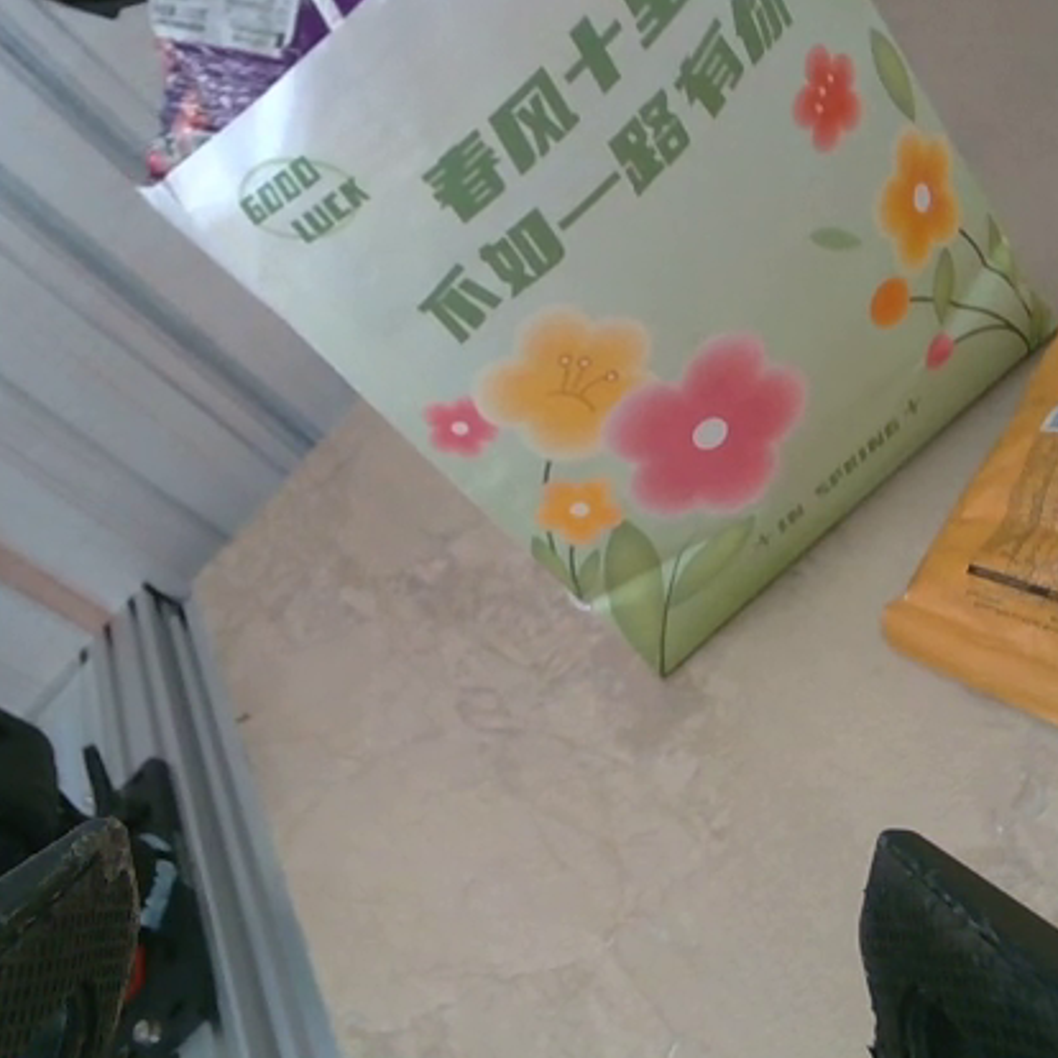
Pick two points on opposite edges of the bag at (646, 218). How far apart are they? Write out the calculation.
True size ≈ 18.3 cm
Edge pixels: (407, 436), (874, 11)
Size in pixels = √((874 - 407)² + (436 - 11)²) = 631 px
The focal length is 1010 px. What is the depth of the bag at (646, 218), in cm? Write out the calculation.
Distance = focal length · true size / size in pixels = 1010 · 18.3 / 631 = 29.3 cm
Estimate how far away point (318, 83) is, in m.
0.246
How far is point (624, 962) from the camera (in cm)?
35.6
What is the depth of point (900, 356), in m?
0.346
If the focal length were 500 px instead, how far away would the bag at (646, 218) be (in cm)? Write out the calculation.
Distance = focal length · true size / size in pixels = 500 · 18.3 / 631 = 14.5 cm
